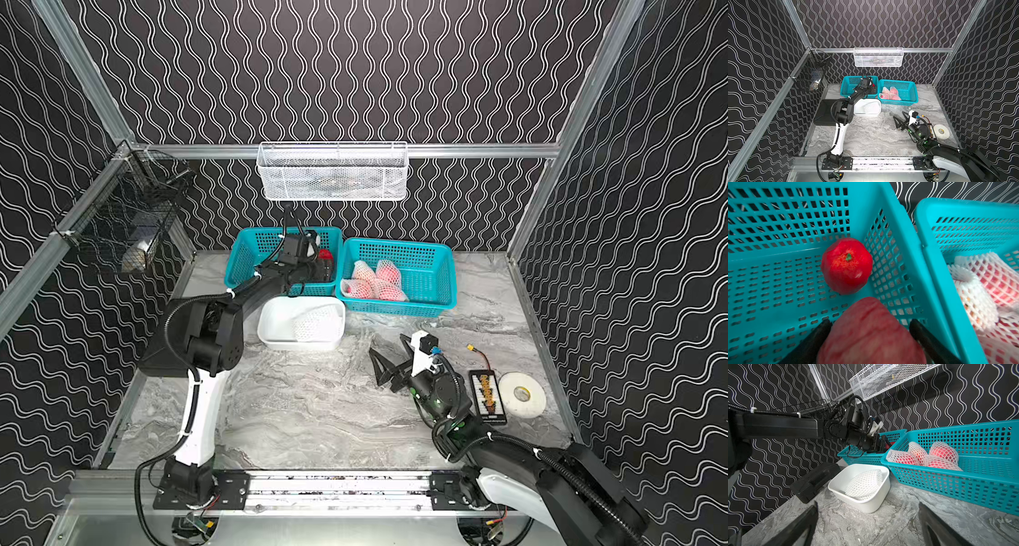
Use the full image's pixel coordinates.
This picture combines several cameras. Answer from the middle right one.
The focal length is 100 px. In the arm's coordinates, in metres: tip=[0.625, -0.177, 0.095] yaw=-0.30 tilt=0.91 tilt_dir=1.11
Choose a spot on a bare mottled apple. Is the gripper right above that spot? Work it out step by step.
Bare mottled apple: pixel (870, 337)
Spot straight below the gripper: (871, 325)
Error right in the image ≈ -0.007 m
Error up in the image ≈ -0.005 m
Image right, in the arm's axes = (cos(yaw), sin(yaw)) = (cos(-0.30), sin(-0.30)) = (0.955, -0.296)
Image up, in the arm's axes = (-sin(yaw), cos(yaw)) = (0.296, 0.955)
Move = error right × image right + error up × image up = -0.007 × (0.955, -0.296) + (-0.005) × (0.296, 0.955) = (-0.008, -0.003) m
Target = tip + move = (0.625, -0.177) + (-0.008, -0.003) = (0.617, -0.180) m
Distance to move = √((-0.008)² + (-0.003)²) = 0.009 m
Lined up (within 0.02 m)? 0.009 < 0.02, so yes
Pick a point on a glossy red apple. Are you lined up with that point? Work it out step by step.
Glossy red apple: pixel (846, 265)
Spot straight below the gripper: (871, 325)
Error right in the image ≈ -0.028 m
Error up in the image ≈ 0.056 m
Image right, in the arm's axes = (cos(yaw), sin(yaw)) = (cos(-0.30), sin(-0.30)) = (0.955, -0.296)
Image up, in the arm's axes = (-sin(yaw), cos(yaw)) = (0.296, 0.955)
Move = error right × image right + error up × image up = -0.028 × (0.955, -0.296) + 0.056 × (0.296, 0.955) = (-0.010, 0.062) m
Target = tip + move = (0.625, -0.177) + (-0.010, 0.062) = (0.615, -0.115) m
Distance to move = √((-0.010)² + 0.062²) = 0.063 m
Lined up (within 0.02 m)? 0.063 ≥ 0.02, so no
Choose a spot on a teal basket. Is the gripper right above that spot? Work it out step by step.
Teal basket: pixel (775, 276)
Spot straight below the gripper: (871, 325)
Error right in the image ≈ -0.138 m
Error up in the image ≈ 0.061 m
Image right, in the arm's axes = (cos(yaw), sin(yaw)) = (cos(-0.30), sin(-0.30)) = (0.955, -0.296)
Image up, in the arm's axes = (-sin(yaw), cos(yaw)) = (0.296, 0.955)
Move = error right × image right + error up × image up = -0.138 × (0.955, -0.296) + 0.061 × (0.296, 0.955) = (-0.114, 0.099) m
Target = tip + move = (0.625, -0.177) + (-0.114, 0.099) = (0.511, -0.078) m
Distance to move = √((-0.114)² + 0.099²) = 0.151 m
Lined up (within 0.02 m)? 0.151 ≥ 0.02, so no
